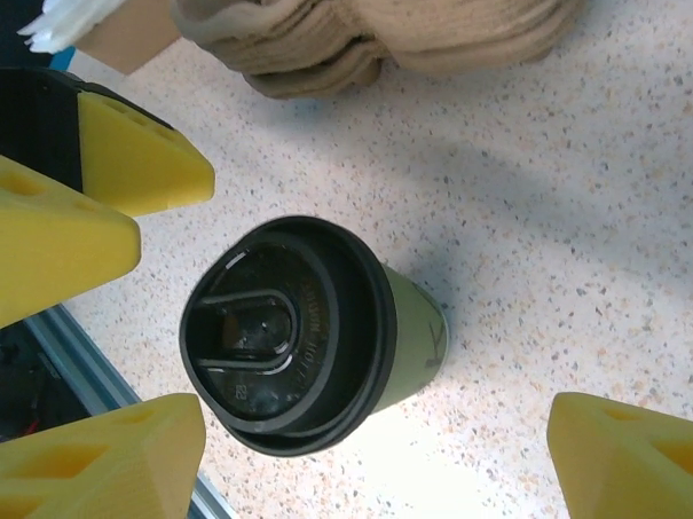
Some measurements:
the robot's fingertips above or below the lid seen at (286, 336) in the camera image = below
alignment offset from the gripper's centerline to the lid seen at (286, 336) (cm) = left: 3.0 / down: 2.3
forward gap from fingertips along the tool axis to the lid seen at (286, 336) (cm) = 5.7
